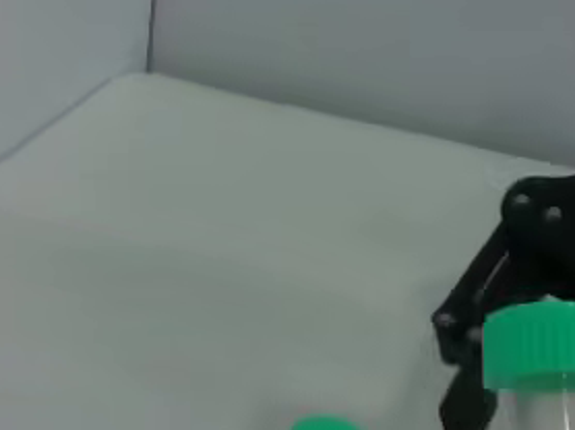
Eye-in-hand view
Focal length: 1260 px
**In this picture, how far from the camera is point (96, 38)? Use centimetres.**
Estimated at 79.8 cm.

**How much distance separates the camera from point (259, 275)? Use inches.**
The camera is 25.1 in from point (259, 275).

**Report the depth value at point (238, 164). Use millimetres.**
Its depth is about 762 mm.

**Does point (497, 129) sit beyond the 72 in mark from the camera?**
No

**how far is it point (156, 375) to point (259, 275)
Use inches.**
approx 4.4 in

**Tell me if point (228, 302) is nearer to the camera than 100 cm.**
Yes

